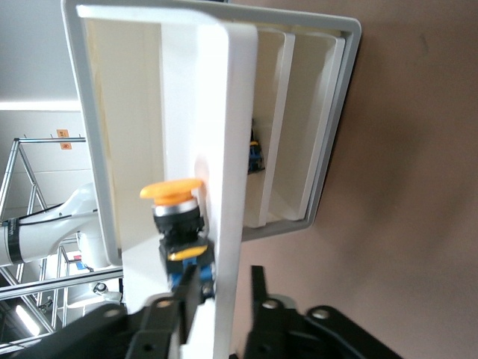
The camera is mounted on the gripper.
Is the button at (178, 217) at a distance of less than 10 cm from the tips of the gripper fingers? Reply YES or NO. Answer: YES
Measure the gap from the fingertips to the drawer at (216, 149). Use cm. Reply in plain English. Answer: Straight-line range from the fingertips to the drawer at (216, 149): 8 cm.
